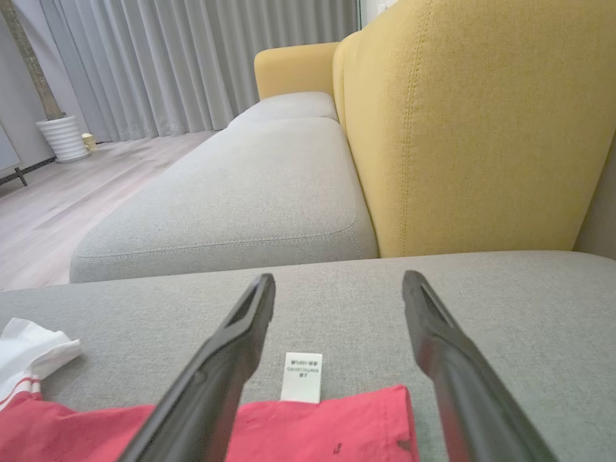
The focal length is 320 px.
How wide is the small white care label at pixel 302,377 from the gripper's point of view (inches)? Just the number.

1.0

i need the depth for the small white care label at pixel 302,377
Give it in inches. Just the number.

8.5

